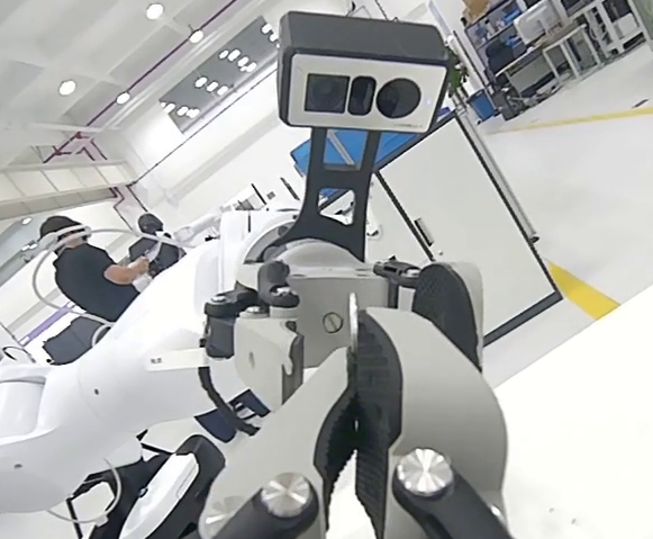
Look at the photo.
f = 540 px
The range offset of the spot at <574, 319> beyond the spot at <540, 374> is 1.58 m.
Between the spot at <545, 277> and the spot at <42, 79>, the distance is 5.79 m.
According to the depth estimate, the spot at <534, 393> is 0.52 m from the camera.
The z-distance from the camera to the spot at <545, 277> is 2.32 m.
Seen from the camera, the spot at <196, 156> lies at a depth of 6.54 m.
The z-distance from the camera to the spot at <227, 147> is 6.54 m.
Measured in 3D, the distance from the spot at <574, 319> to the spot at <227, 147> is 5.16 m.
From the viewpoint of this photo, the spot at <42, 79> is 5.95 m away.
